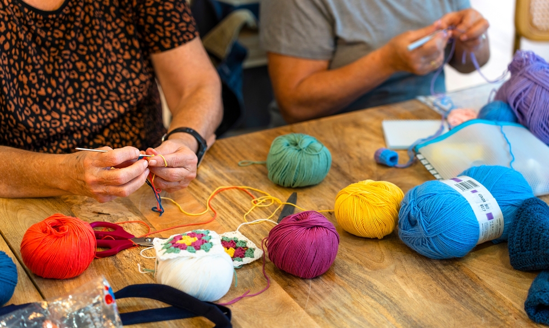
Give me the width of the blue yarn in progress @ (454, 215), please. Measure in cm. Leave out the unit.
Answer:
8.5
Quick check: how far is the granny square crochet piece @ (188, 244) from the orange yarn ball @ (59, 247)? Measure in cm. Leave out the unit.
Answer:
13.8
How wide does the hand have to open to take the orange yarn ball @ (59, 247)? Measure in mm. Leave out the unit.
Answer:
81
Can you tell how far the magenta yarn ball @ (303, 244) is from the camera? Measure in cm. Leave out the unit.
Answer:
80.5
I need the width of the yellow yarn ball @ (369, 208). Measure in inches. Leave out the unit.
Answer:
3.1
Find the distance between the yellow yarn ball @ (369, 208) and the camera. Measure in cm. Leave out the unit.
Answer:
87.6
